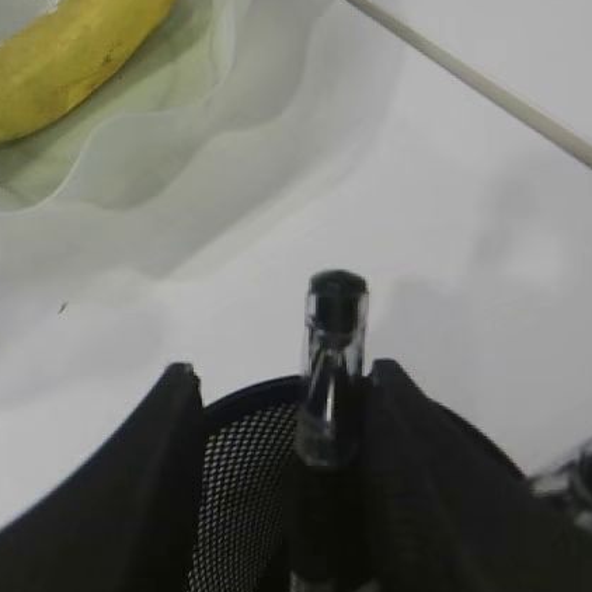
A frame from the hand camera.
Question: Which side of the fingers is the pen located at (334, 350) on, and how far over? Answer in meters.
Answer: right: 0.008

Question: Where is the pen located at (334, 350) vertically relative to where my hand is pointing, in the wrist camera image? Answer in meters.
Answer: up: 0.014

